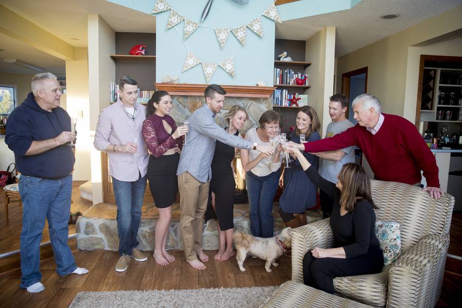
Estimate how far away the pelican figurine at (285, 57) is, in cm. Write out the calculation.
Edges: (277, 55), (293, 60)
Actual size: about 24.5 cm
Size in the image = sqrt((293 - 277)^2 + (60 - 55)^2) = 17 px
Focal length: about 320 px
Distance = focal length * actual size / size in the image = 320 * 24.5 / 17 = 461.2 cm
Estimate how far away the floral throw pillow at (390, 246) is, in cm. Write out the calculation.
Edges: (386, 221), (391, 264)
Actual size: about 26.3 cm
Size in the image = sqrt((391 - 386)^2 + (264 - 221)^2) = 43 px
Distance = focal length * actual size / size in the image = 320 * 26.3 / 43 = 195.7 cm
